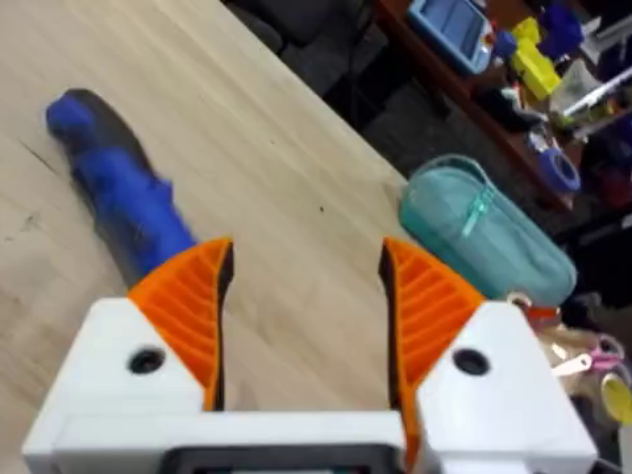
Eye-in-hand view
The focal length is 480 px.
> Tell me the distance from the camera to pixel (431, 287). Answer in cm. Reply in plain English.
14.6 cm, roughly.
> Note to self: check how much farther pixel (468, 370) is from the camera than pixel (100, 395). Answer in cm. Reply in plain English.
Estimated 2.1 cm.
> I want to know how far pixel (120, 418) is from the camera. Answer in cm. Reply in plain English.
Its depth is about 9.2 cm.
> What is the depth value of pixel (167, 327)? Answer in cm. Reply in plain English.
I'd estimate 12.4 cm.
> Tell me how far into the scene pixel (182, 310) sits, measured from the camera. Answer in cm. Reply in plain English.
Roughly 13.1 cm from the viewpoint.
> From the camera's point of view, is pixel (96, 324) more than 20 cm away?
nope
